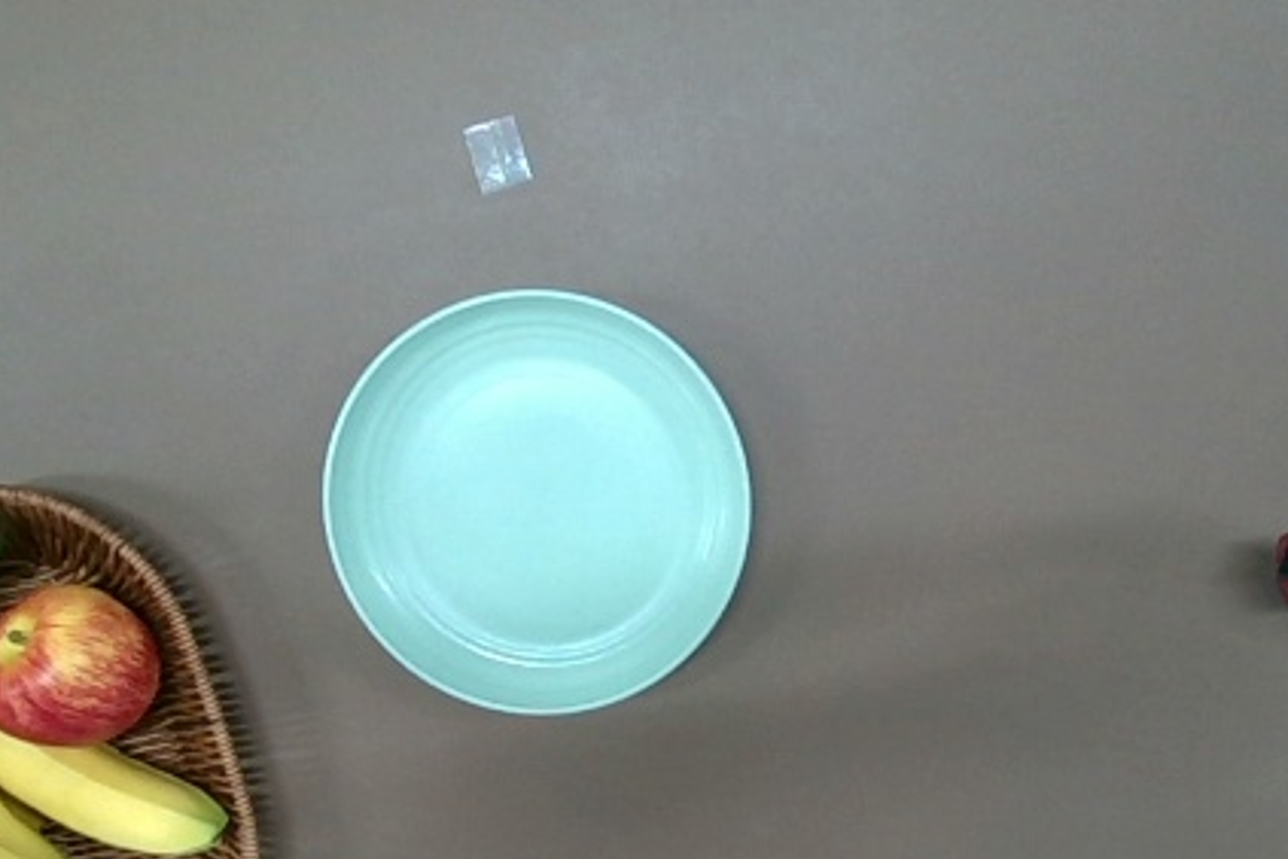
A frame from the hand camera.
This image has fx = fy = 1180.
Looking through the camera, the small pale scrap at (x=494, y=156) is about 53.6 centimetres away.
For the plate at (x=537, y=501), the width is 19.9 centimetres.
Measured from the camera, the plate at (x=537, y=501) is 56.4 centimetres away.
Measured point to point, the small pale scrap at (x=494, y=156) and the plate at (x=537, y=501) are 15.8 centimetres apart.
